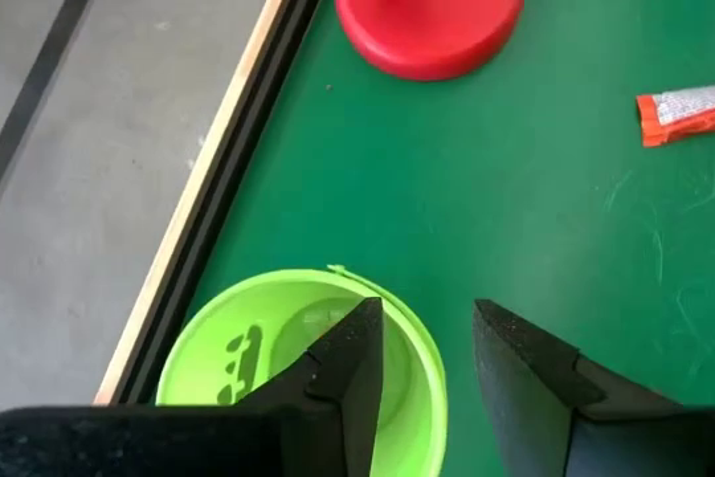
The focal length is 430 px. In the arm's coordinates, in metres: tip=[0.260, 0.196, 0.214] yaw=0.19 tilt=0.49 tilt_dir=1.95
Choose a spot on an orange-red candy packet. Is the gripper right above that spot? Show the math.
Orange-red candy packet: pixel (687, 111)
Going straight down, the gripper lands at: (434, 304)
Error right in the image ≈ 0.188 m
Error up in the image ≈ 0.139 m
Image right, in the arm's axes = (cos(yaw), sin(yaw)) = (cos(0.19), sin(0.19)) = (0.982, 0.189)
Image up, in the arm's axes = (-sin(yaw), cos(yaw)) = (-0.189, 0.982)
Move = error right × image right + error up × image up = 0.188 × (0.982, 0.189) + 0.139 × (-0.189, 0.982) = (0.158, 0.172) m
New position = tip + move = (0.260, 0.196) + (0.158, 0.172) = (0.418, 0.368) m
Length of the move = √(0.158² + 0.172²) = 0.234 m
Lined up (within 0.02 m)? 0.234 ≥ 0.02, so no
